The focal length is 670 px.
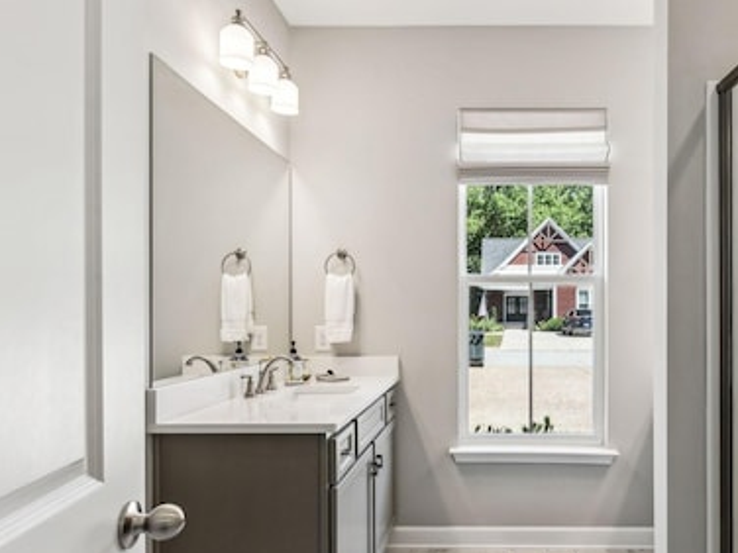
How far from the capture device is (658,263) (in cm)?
192

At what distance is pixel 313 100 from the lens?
3.58m

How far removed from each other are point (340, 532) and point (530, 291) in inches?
70.3

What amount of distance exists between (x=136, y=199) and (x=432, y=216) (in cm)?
261

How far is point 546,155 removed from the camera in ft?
11.0

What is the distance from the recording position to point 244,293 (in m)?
2.83

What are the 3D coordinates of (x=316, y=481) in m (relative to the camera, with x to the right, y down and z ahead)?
(-0.15, 0.60, 1.99)

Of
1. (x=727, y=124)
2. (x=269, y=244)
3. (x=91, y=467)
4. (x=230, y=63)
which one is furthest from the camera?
(x=269, y=244)

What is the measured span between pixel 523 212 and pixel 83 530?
9.65 ft

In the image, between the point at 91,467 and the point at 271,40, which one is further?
the point at 271,40

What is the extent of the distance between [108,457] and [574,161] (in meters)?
2.92

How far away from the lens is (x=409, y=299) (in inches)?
136

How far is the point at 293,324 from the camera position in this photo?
3.55 meters

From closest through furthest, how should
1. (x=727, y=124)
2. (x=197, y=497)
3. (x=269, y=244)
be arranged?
1. (x=727, y=124)
2. (x=197, y=497)
3. (x=269, y=244)

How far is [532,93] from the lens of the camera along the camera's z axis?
3.39m

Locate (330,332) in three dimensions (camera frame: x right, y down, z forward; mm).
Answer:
(-176, 280, 3401)

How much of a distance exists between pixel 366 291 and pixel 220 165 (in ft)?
3.64

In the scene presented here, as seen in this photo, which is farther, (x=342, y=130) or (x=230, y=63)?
(x=342, y=130)

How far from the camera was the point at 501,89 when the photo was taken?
3423 mm

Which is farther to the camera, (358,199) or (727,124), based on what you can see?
(358,199)

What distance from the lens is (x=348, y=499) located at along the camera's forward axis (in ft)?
7.34

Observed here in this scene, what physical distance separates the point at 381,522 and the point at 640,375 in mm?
1474

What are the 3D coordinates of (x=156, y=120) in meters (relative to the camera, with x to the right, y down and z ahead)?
(-0.63, -0.47, 2.20)
